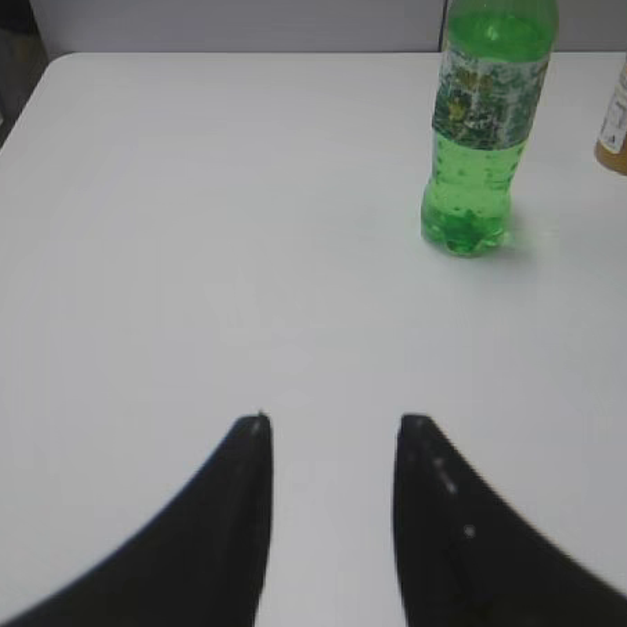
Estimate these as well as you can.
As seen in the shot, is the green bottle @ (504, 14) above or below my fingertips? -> Above
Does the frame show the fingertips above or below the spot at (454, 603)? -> Above
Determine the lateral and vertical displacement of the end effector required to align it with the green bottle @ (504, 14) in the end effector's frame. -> Right 9.7 cm; up 8.1 cm
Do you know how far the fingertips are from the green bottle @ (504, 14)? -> About 32.7 cm
